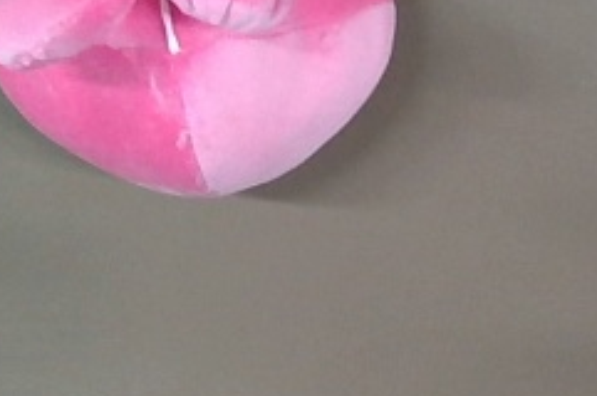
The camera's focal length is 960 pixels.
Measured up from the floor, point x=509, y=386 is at zero millimetres.
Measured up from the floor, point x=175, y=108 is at one hundred forty-three millimetres.
